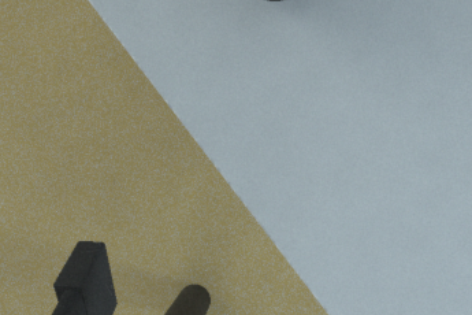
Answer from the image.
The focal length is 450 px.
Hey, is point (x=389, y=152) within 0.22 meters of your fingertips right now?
no
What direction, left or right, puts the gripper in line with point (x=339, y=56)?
I'd say right.
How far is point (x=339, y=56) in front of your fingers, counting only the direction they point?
35.1 centimeters or so.
